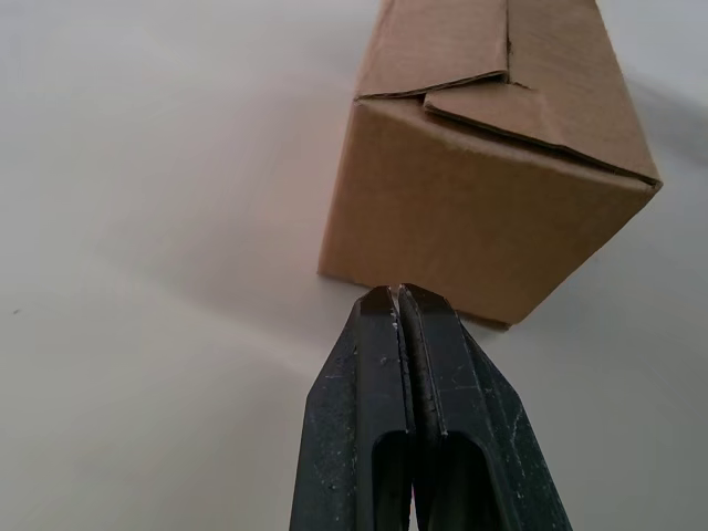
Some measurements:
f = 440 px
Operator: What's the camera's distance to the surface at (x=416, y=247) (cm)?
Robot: 12
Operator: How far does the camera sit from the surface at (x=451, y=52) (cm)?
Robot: 11
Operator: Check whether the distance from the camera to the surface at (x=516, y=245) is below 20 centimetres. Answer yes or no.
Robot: yes
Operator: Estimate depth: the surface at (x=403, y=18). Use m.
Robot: 0.12
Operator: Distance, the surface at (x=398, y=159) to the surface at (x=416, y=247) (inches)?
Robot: 1
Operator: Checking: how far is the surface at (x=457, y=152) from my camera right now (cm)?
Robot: 9
